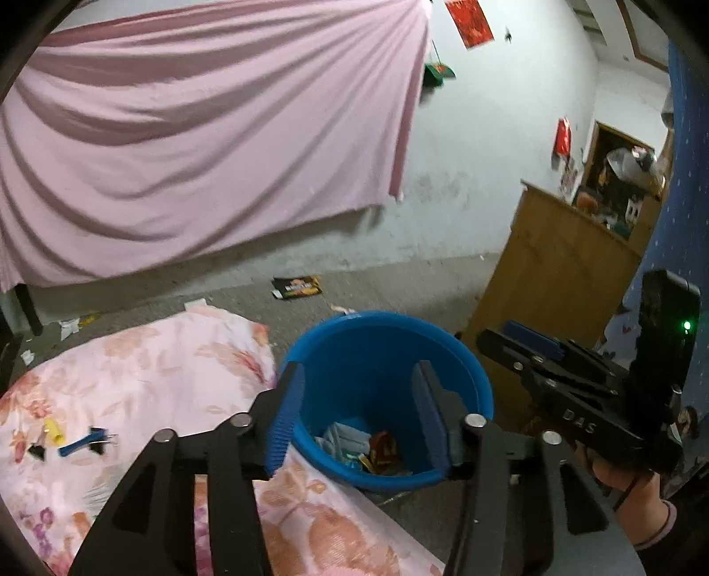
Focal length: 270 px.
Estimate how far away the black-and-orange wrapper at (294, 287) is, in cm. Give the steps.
Actual span: about 21.0 cm
Edges: (273, 289), (320, 286)
Span in the image = sqrt((320 - 273)^2 + (289 - 286)^2) = 47 px
Depth = focal length * actual span / span in the image = 270 * 21.0 / 47 = 120.6 cm
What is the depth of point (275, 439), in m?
0.074
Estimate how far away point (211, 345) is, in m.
0.246
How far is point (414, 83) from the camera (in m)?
0.829
